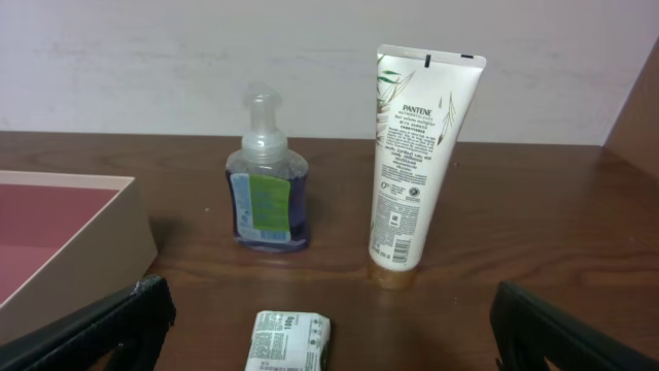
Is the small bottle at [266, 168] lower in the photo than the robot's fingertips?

No.

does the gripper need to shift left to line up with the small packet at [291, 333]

Yes.

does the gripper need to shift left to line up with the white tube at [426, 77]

No.

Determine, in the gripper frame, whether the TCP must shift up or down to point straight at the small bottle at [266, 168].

Down.

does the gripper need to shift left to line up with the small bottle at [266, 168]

Yes.

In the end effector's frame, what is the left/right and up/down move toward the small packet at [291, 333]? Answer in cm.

Left: 2.6 centimeters and down: 12.7 centimeters.

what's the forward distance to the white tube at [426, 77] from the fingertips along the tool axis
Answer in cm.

Approx. 16.5 centimeters.

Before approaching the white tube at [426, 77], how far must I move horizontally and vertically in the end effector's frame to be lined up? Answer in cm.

Right: 6.7 centimeters and up: 4.3 centimeters.

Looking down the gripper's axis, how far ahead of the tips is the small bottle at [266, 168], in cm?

Approx. 20.8 centimeters.

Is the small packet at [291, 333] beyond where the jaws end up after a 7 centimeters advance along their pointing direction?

Yes.

